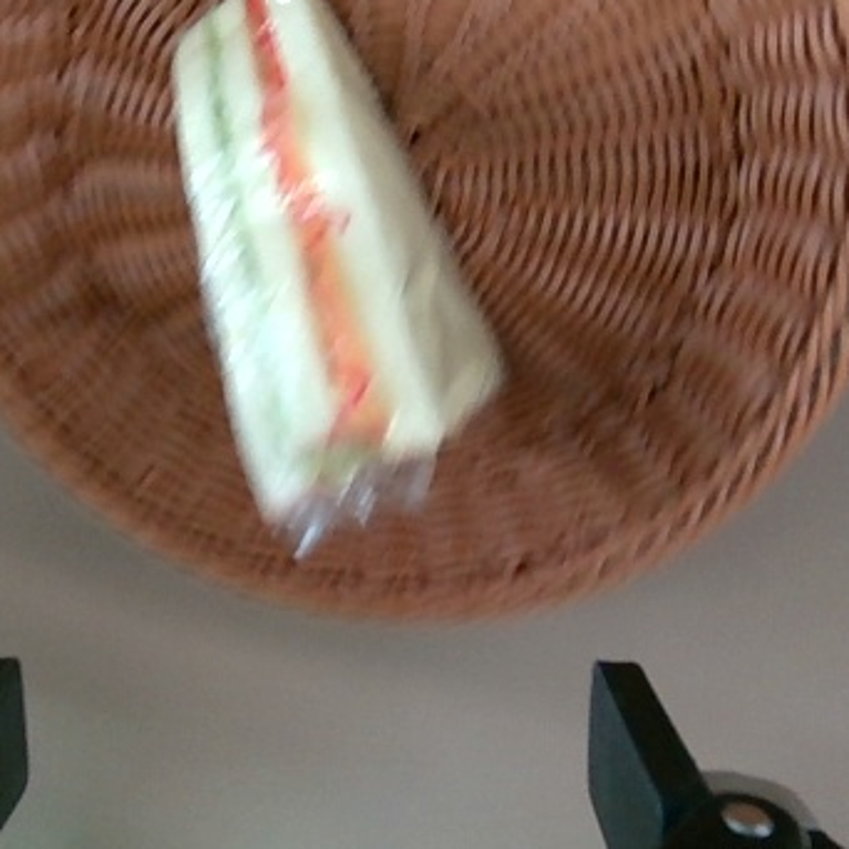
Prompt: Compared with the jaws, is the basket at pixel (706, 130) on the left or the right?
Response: right

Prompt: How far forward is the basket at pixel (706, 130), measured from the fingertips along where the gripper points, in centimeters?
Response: 14.5 centimeters

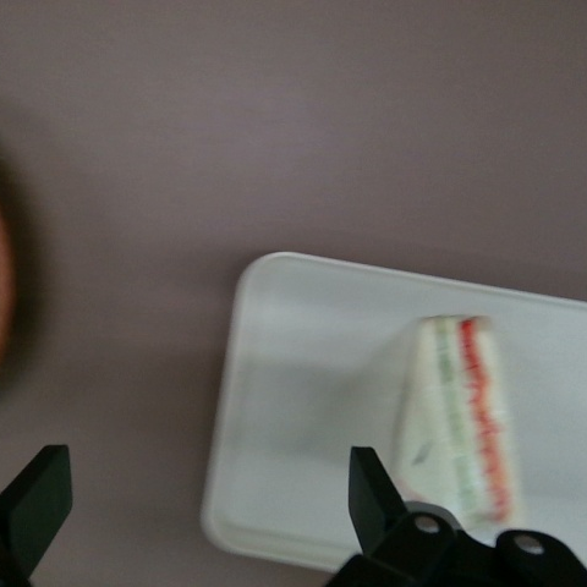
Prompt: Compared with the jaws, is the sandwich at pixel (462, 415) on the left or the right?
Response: right

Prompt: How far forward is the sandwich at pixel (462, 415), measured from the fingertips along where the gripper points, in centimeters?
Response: 15.8 centimeters

